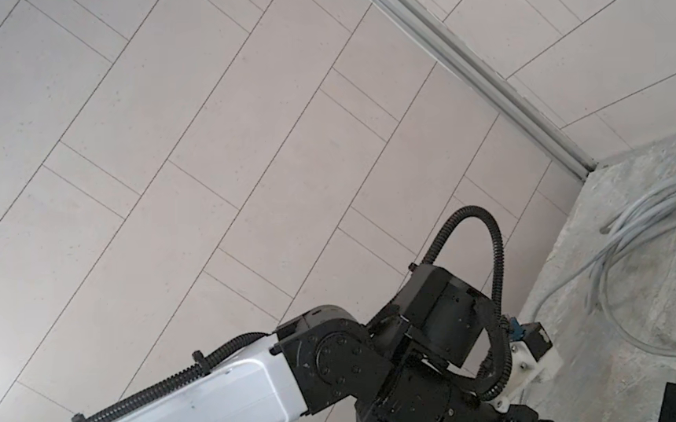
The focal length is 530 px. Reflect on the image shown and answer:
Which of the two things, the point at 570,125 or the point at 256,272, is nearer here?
the point at 256,272

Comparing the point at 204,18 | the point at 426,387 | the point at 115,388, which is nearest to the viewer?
the point at 426,387

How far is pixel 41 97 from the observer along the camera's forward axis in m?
0.761

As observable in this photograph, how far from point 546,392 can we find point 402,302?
0.996ft

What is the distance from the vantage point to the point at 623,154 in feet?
2.617

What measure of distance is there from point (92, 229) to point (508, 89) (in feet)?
2.137

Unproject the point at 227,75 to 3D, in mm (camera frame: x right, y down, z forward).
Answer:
(-157, -177, 807)

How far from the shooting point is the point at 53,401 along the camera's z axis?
0.718 m

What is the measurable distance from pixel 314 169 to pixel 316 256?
12.3cm

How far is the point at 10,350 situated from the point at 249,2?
55.4 cm

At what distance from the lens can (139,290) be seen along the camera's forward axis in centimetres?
75.4

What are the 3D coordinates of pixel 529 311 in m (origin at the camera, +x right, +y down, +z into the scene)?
(0.292, 0.146, 0.771)

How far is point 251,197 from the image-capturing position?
0.795 metres

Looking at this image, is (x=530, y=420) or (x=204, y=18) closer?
(x=530, y=420)

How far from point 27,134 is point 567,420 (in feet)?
2.515

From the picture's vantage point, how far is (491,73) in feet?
2.792

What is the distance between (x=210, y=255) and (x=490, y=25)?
509 mm

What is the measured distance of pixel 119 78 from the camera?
78.1 centimetres

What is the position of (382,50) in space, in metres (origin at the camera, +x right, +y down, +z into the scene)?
(0.073, -0.227, 0.850)

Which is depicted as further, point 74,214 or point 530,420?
point 74,214

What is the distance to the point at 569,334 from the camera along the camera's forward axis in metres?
0.652

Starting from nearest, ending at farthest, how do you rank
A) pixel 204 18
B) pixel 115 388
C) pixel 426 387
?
1. pixel 426 387
2. pixel 115 388
3. pixel 204 18

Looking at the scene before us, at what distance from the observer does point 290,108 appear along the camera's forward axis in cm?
81.8
